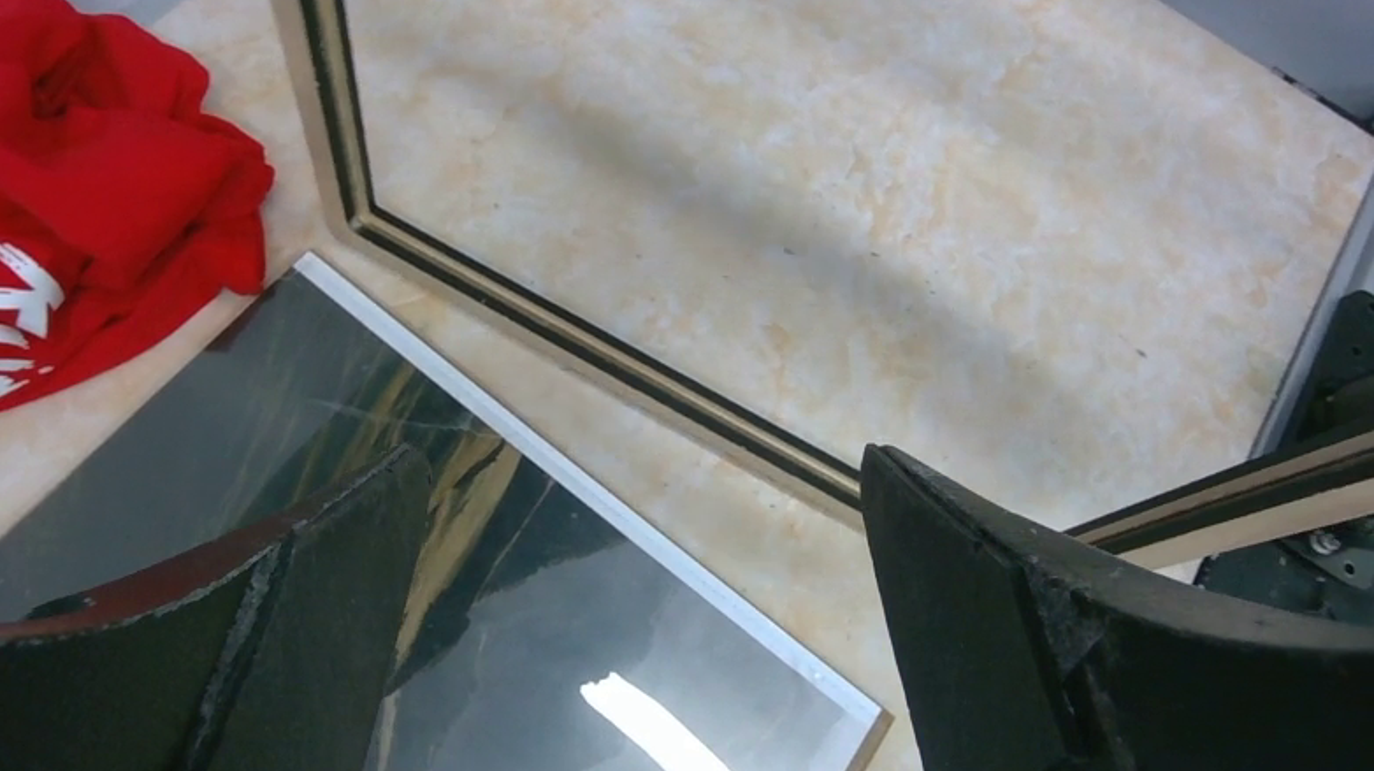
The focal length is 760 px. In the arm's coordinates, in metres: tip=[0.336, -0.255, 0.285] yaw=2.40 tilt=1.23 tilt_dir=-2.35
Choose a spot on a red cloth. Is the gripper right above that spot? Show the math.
Red cloth: at (78, 192)
Where the gripper would land: (594, 576)
Offset right in the image ≈ -0.240 m
Offset up in the image ≈ 0.157 m
Image right, in the arm's axes = (cos(yaw), sin(yaw)) = (cos(2.40), sin(2.40)) = (-0.737, 0.675)
Image up, in the arm's axes = (-sin(yaw), cos(yaw)) = (-0.675, -0.737)
Move = offset right * image right + offset up * image up = -0.240 * (-0.737, 0.675) + 0.157 * (-0.675, -0.737) = (0.071, -0.278) m
Goal = tip + move = (0.336, -0.255) + (0.071, -0.278) = (0.407, -0.533) m
Distance to move = sqrt(0.071^2 + (-0.278)^2) = 0.287 m
Lined up (within 0.02 m)? 0.287 >= 0.02, so no
